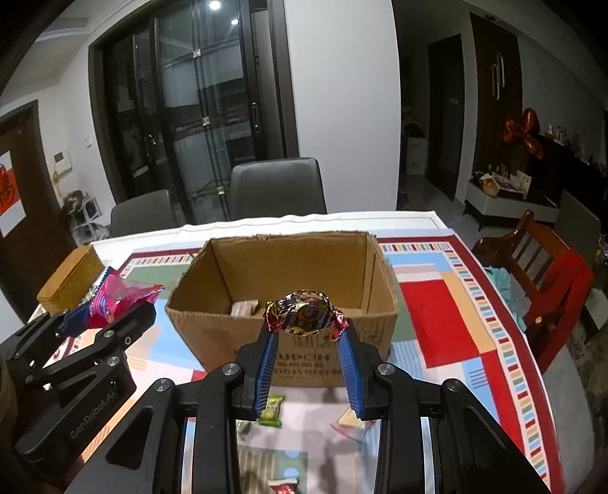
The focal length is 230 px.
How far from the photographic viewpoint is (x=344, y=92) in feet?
3.30

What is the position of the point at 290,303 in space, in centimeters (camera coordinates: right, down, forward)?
(-0.8, 2.0, 11.1)

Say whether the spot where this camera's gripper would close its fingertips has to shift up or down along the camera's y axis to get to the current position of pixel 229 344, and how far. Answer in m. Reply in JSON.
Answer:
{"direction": "down", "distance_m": 0.050}

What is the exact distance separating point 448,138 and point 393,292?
3.06 m

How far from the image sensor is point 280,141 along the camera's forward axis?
1.29m

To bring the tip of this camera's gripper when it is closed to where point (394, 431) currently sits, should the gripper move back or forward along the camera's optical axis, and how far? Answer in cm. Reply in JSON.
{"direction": "back", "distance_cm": 8.2}

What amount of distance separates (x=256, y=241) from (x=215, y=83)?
1.40 m

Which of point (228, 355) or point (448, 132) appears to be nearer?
point (228, 355)

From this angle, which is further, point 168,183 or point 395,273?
point 168,183

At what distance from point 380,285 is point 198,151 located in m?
1.57

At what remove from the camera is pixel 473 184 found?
72.29 inches

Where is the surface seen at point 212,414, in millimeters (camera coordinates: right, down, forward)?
(-27, 43, 52)

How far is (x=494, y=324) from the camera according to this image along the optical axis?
311 millimetres

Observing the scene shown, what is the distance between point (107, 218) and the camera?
58.21 inches

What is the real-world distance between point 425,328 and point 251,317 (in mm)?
286

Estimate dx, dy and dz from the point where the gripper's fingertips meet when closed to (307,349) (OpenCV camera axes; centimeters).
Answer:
(-0.1, 4.8, 8.7)

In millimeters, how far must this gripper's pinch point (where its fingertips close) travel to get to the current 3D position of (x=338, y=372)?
151

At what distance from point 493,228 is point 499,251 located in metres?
1.81

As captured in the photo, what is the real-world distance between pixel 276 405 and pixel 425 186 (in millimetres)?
3258

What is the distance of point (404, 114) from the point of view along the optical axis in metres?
2.86

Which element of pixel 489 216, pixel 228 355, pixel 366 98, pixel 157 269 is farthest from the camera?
pixel 489 216

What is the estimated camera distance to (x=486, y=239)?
1.900 ft

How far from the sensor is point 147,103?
109.5 centimetres

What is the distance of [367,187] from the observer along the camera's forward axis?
134.7 centimetres

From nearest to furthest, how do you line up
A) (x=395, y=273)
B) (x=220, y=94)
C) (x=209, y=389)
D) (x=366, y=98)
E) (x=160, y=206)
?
(x=209, y=389), (x=395, y=273), (x=160, y=206), (x=366, y=98), (x=220, y=94)

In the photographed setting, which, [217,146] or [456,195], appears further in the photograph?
[456,195]

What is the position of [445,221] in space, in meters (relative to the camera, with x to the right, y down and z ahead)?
(1.367, -0.400, 2.013)
